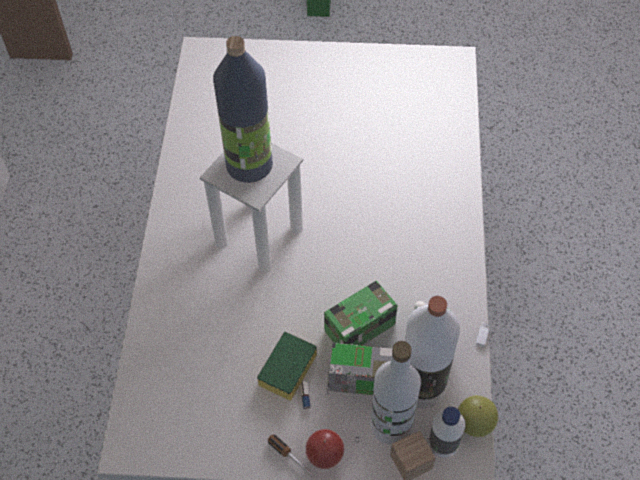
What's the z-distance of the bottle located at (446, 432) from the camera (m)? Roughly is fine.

1.6 metres

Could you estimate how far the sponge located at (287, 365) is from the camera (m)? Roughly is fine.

1.7 metres

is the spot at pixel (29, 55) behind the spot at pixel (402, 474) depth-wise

Yes

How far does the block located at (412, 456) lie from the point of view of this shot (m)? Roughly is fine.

1.6 metres

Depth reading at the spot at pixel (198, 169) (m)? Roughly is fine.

2.0 metres

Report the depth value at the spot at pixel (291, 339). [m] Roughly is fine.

1.7 metres

